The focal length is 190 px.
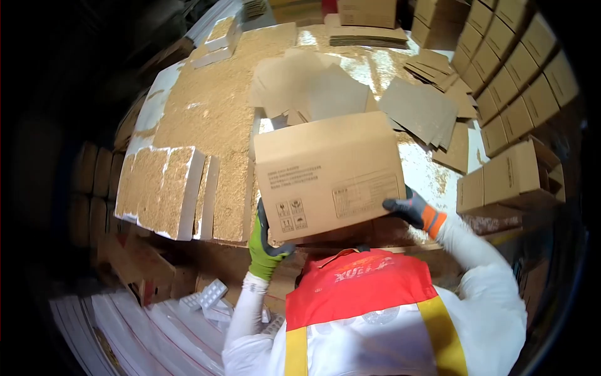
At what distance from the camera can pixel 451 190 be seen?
58.1cm

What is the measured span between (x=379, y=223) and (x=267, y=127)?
56.0cm

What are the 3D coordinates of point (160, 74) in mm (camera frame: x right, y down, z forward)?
(-1248, -951, 1145)

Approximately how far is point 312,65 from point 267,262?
69.1cm

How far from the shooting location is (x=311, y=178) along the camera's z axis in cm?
37.1

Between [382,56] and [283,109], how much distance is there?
2.098 feet

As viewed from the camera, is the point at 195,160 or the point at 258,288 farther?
the point at 195,160

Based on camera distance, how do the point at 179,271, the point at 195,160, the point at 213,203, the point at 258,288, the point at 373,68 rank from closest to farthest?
1. the point at 258,288
2. the point at 195,160
3. the point at 213,203
4. the point at 373,68
5. the point at 179,271

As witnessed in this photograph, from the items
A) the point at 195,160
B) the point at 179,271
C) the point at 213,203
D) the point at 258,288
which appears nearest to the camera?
the point at 258,288

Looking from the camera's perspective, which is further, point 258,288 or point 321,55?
point 321,55

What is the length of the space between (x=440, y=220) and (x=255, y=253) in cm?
40.3

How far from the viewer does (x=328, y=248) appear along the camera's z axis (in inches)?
23.45

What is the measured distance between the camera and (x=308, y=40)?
89.8 cm

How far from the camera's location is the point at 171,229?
1.524 feet

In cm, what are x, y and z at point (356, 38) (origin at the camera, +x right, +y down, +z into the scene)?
(29.3, -76.9, 78.8)

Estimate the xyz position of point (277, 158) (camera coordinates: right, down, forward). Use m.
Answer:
(-0.047, -0.047, 0.371)

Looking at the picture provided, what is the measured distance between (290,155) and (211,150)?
1.541 feet

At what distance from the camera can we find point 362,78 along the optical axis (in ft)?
2.473

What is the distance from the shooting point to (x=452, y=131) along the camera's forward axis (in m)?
0.585

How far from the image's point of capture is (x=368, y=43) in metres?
0.790

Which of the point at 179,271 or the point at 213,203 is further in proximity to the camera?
the point at 179,271

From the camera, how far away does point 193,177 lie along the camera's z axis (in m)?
0.542

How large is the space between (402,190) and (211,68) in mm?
1075
